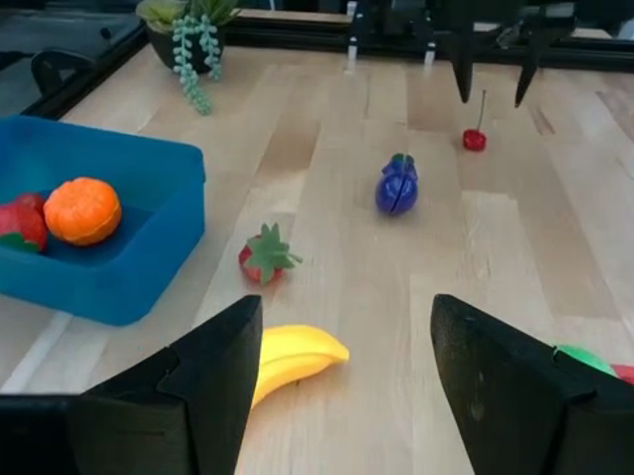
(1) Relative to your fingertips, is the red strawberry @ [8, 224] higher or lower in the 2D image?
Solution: Higher.
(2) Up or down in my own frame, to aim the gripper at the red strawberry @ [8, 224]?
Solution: Down.
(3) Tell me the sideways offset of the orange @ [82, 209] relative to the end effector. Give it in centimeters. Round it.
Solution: 17 centimeters left.
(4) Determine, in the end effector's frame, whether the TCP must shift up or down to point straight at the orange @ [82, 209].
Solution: Down.
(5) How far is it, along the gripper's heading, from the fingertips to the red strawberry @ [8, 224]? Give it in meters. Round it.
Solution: Approximately 0.18 meters.
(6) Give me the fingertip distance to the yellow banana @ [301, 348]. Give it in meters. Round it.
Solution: Approximately 0.13 meters.
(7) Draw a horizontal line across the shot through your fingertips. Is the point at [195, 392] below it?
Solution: Yes.
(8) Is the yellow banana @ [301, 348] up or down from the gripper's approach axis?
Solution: Down.
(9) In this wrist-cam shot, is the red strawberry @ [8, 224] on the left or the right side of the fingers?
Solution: Left.
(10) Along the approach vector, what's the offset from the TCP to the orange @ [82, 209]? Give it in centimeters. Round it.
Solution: Approximately 20 centimeters.
